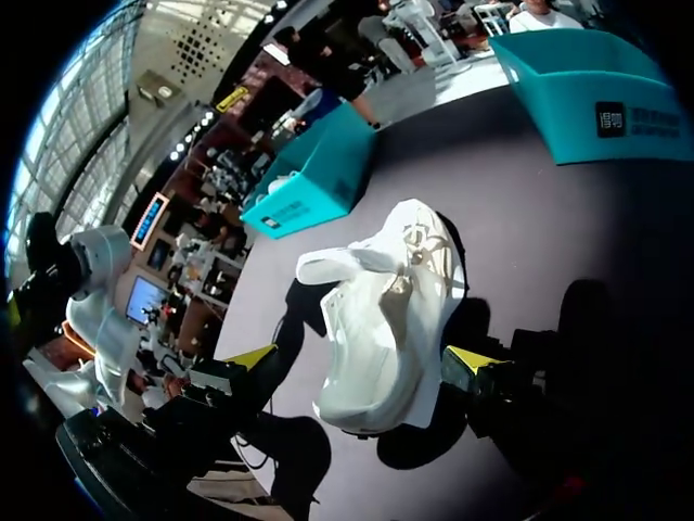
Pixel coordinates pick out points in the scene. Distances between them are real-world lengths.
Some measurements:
<question>distance between the spot at (x=202, y=220) and the spot at (x=355, y=432)?</question>
<answer>My estimate is 3.174 m.</answer>
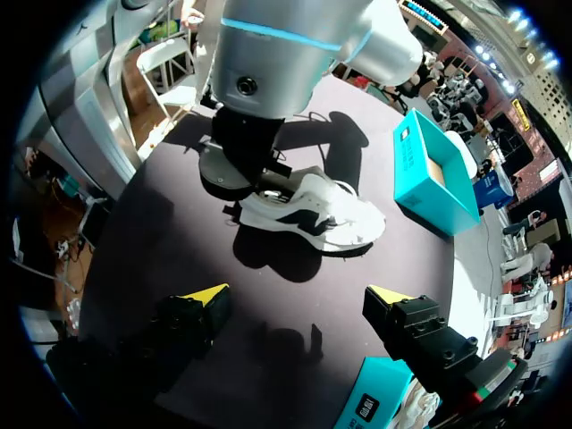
<question>distance between the spot at (x=203, y=201) and the spot at (x=311, y=218)?</question>
<answer>My estimate is 0.218 m.</answer>
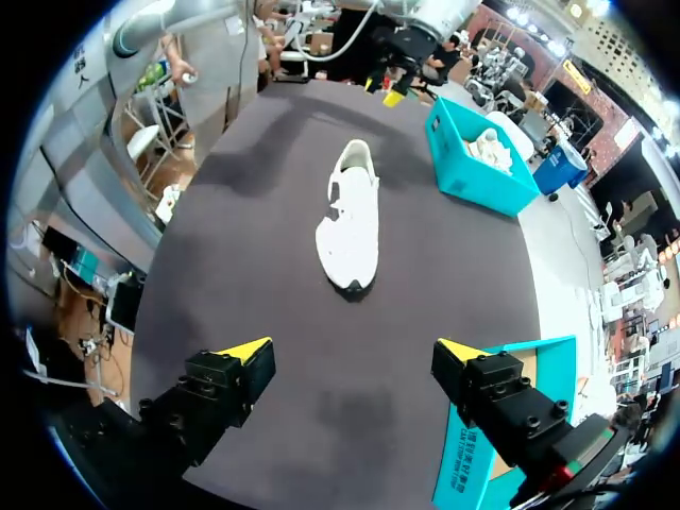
<question>distance between the spot at (x=533, y=366) and the shoe seen at (x=357, y=219)?</question>
<answer>My estimate is 0.558 m.</answer>
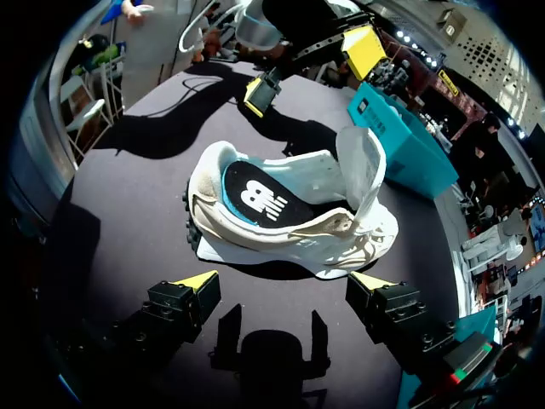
<question>distance between the dark insole seen at (x=256, y=198) and the tongue seen at (x=362, y=163)?</question>
<answer>My estimate is 0.098 m.</answer>
